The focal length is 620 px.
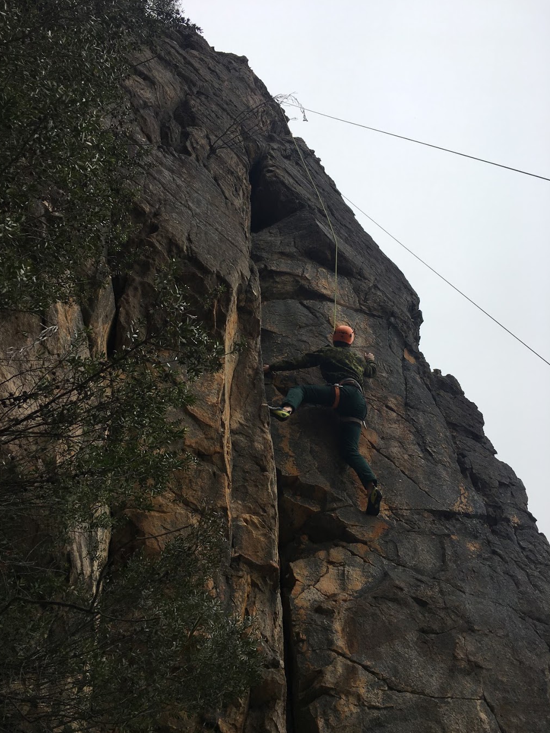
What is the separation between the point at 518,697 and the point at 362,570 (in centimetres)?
229

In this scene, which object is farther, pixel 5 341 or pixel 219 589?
pixel 219 589

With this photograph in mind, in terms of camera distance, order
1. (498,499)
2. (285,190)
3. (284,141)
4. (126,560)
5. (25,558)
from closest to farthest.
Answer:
(25,558)
(126,560)
(498,499)
(285,190)
(284,141)

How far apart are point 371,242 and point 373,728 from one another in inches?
471

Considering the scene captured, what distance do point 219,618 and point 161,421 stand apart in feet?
6.50

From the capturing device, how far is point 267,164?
14717 millimetres

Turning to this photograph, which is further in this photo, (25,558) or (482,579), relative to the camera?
(482,579)

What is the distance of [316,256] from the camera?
12.9 metres

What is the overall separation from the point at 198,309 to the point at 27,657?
4753 mm

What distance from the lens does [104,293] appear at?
21.5 feet

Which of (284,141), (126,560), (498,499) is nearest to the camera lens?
(126,560)

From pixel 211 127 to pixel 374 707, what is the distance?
10.3m

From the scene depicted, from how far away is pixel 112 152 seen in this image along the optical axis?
20.2 feet

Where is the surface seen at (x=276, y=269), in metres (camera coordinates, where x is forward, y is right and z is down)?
(12.08, 0.03, -1.88)

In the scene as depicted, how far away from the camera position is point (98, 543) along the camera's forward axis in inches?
212

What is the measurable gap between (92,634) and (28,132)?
364cm

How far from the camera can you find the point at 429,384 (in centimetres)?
1271

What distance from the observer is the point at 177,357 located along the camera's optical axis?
15.9ft

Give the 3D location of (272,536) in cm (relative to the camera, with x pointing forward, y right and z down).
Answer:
(739, -3, 202)

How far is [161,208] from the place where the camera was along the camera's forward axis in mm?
8145

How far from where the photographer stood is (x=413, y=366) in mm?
12582

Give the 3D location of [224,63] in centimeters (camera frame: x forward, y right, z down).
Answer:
(1654, -133, -804)

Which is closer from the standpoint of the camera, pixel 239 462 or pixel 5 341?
pixel 5 341
